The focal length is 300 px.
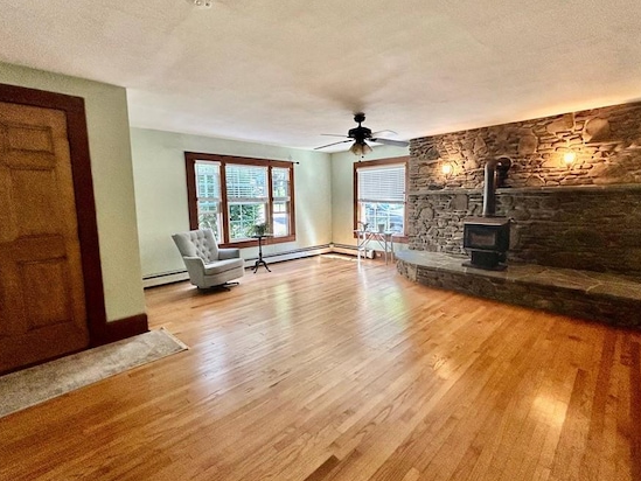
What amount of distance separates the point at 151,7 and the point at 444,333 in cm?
345

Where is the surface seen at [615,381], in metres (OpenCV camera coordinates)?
(2.23, 1.05, 2.25)

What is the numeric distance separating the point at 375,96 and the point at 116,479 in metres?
3.56

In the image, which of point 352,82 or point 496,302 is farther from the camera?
point 496,302

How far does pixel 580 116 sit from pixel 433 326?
344 cm

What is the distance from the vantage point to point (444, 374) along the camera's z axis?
2.40 metres

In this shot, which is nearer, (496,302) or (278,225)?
(496,302)

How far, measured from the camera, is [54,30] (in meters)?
1.90

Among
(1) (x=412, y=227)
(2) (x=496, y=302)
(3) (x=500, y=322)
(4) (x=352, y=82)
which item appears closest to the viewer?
(4) (x=352, y=82)

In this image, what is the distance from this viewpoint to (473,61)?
2323 millimetres

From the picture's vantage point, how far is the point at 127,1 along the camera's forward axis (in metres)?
1.61

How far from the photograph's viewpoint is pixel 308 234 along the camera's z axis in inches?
286

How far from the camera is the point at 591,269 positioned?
3951mm

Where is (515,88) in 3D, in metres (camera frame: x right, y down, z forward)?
(1.95, -1.53, 2.92)

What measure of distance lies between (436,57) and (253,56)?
4.58 feet

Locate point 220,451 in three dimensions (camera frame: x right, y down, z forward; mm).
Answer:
(-564, 1186, 1765)

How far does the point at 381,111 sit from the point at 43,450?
415 centimetres

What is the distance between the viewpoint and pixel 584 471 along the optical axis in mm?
1542

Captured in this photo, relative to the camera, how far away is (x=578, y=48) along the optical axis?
2.10 metres

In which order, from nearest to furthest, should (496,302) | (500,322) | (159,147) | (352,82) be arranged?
(352,82) < (500,322) < (496,302) < (159,147)

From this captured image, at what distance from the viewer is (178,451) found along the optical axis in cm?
178

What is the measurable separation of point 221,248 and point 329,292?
2448mm

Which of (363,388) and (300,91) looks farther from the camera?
(300,91)
